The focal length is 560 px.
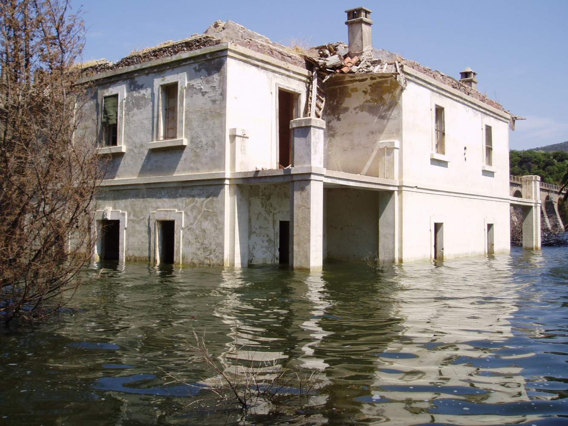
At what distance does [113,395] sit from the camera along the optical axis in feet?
14.9

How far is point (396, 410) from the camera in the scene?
167 inches

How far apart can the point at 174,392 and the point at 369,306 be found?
4766mm

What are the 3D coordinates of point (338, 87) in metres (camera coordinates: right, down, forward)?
(1.78, -4.11, 18.34)

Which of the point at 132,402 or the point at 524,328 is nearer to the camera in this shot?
the point at 132,402

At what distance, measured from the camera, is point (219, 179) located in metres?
15.0

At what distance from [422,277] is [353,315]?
589 centimetres

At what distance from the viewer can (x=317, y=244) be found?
44.6 feet

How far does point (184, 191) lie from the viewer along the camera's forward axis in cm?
1584

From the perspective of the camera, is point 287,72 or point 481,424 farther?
point 287,72

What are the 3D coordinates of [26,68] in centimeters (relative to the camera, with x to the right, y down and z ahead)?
(-325, -182, 705)

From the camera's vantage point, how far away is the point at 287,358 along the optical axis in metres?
5.61

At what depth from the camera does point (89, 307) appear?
28.3 feet

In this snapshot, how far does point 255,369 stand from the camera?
5.11 meters

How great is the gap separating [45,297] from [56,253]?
0.97m

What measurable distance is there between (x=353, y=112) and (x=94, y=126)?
8.36m

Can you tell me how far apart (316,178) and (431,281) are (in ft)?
11.8

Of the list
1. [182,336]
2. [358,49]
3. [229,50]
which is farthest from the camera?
[358,49]

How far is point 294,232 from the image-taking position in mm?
13672

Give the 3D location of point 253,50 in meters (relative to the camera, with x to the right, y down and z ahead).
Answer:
(-0.86, -4.55, 15.68)

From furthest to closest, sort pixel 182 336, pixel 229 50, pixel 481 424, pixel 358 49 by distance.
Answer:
pixel 358 49 → pixel 229 50 → pixel 182 336 → pixel 481 424

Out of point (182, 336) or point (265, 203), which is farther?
point (265, 203)

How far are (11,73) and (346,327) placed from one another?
17.4 ft
